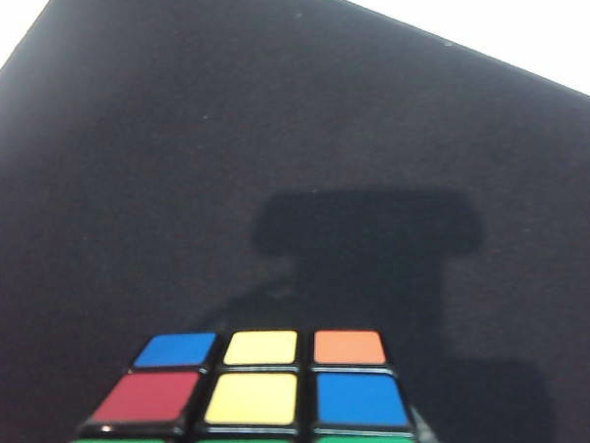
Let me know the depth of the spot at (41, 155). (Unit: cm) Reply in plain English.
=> The distance from the camera to the spot at (41, 155) is 20 cm.
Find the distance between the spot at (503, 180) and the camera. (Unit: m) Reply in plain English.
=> The spot at (503, 180) lies at roughly 0.17 m from the camera.
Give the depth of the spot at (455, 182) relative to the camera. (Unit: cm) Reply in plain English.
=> Looking through the camera, the spot at (455, 182) is about 17 cm away.
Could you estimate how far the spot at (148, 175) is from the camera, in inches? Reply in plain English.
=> The distance from the camera to the spot at (148, 175) is 7 in.
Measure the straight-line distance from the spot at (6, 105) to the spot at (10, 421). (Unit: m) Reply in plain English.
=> The direct distance between the spot at (6, 105) and the spot at (10, 421) works out to 0.14 m.
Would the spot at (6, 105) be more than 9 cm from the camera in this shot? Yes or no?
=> Yes.
